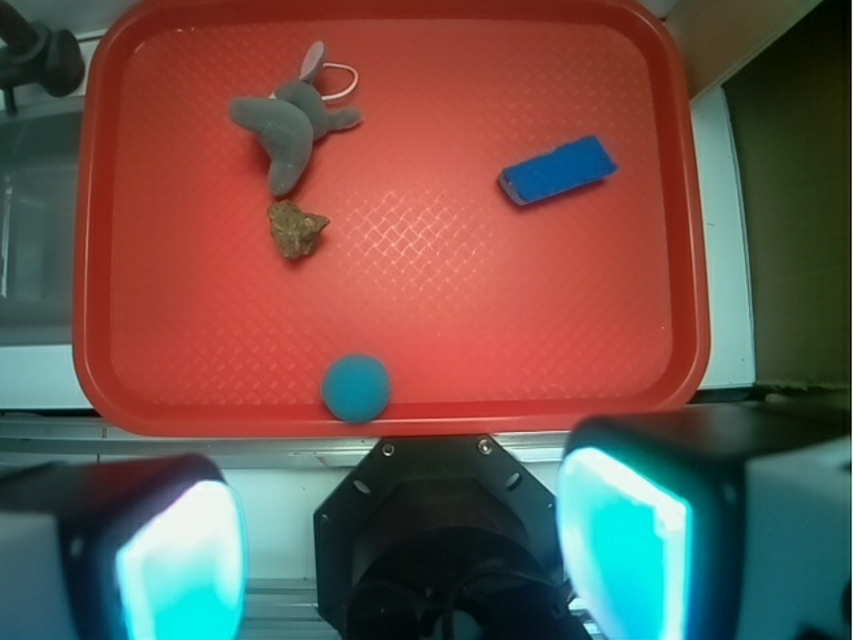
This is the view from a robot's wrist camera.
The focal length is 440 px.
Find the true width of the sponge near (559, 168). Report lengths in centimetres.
2.8
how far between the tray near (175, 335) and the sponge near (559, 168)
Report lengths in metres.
0.274
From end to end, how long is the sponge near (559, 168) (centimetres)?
7.4
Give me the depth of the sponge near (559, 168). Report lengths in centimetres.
28.1
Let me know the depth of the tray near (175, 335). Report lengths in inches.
11.2
